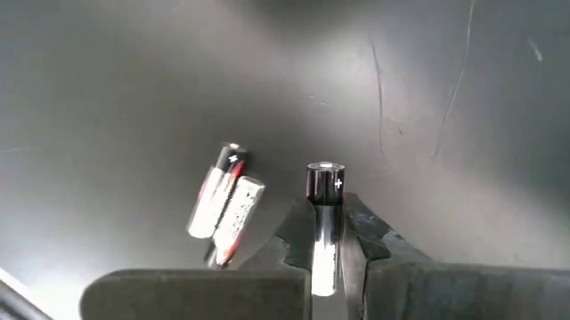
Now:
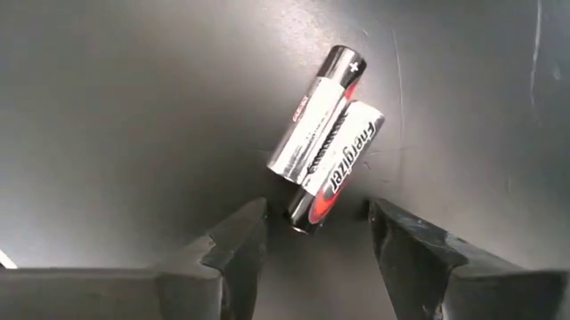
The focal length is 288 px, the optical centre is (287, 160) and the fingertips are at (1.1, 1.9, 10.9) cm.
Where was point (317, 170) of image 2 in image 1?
[218, 227]
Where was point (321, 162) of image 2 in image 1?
[219, 222]
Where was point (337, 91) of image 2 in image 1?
[221, 176]
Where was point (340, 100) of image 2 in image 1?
[229, 179]
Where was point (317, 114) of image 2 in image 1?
[209, 193]
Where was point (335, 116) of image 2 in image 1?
[228, 189]
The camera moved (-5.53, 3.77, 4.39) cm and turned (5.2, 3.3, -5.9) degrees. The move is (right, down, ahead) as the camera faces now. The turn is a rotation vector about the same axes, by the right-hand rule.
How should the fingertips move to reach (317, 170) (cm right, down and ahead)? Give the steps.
Match in image 1: (218, 227)
Lens distortion: small
Without the rotation = (218, 227) rotated by (-5.2, -3.3, 5.9) degrees = (190, 248)
Disparity in x = 190 - 317 = -127 px
Pixels from centre = 190 - 287 = -97 px
Depth = (focal length * move right - pixels from centre * move ahead) / disparity = (288 * (-5.53) - (-97) * 4.39) / (-127) = (-1592.64 - (-425.83)) / (-127) = -1166.81 / (-127) = 9.2 cm
Right of the camera = (x - centre x) * depth / focal length = (317 - 287) * 9.2 / 288 = 1.0 cm
Down from the camera = (y - centre y) * depth / focal length = (170 - 160) * 9.2 / 288 = 0.3 cm
Offset = (right, down, depth) - fingertips = (1.0, 0.3, 9.2) - (1.1, 1.9, 10.9) = (-0.1, -1.6, -1.7) cm
Would the fingertips close on that exact spot? no
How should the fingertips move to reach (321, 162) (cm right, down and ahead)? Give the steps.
Match in image 1: (219, 222)
Lens distortion: small
Without the rotation = (219, 222) rotated by (-5.2, -3.3, 5.9) degrees = (192, 243)
Disparity in x = 192 - 321 = -129 px
Pixels from centre = 192 - 287 = -95 px
Depth = (focal length * move right - pixels from centre * move ahead) / disparity = (288 * (-5.53) - (-95) * 4.39) / (-129) = (-1592.64 - (-417.05)) / (-129) = -1175.59 / (-129) = 9.1 cm
Right of the camera = (x - centre x) * depth / focal length = (321 - 287) * 9.1 / 288 = 1.1 cm
Down from the camera = (y - centre y) * depth / focal length = (162 - 160) * 9.1 / 288 = 0.1 cm
Offset = (right, down, depth) - fingertips = (1.1, 0.1, 9.1) - (1.1, 1.9, 10.9) = (0.0, -1.8, -1.8) cm
Would the fingertips close on that exact spot? no
